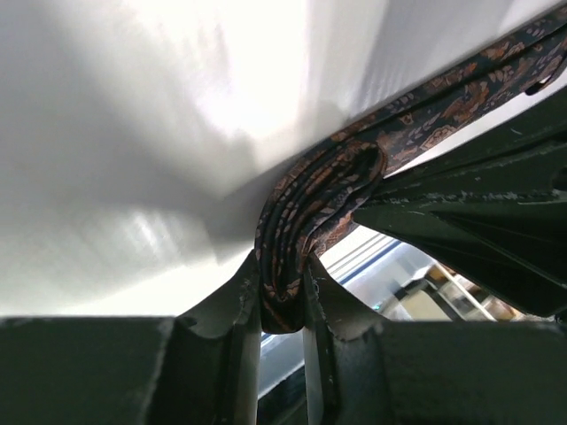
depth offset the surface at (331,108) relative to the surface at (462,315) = -4.02 metres
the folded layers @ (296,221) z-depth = 0.14 metres
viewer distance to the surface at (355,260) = 0.32 metres
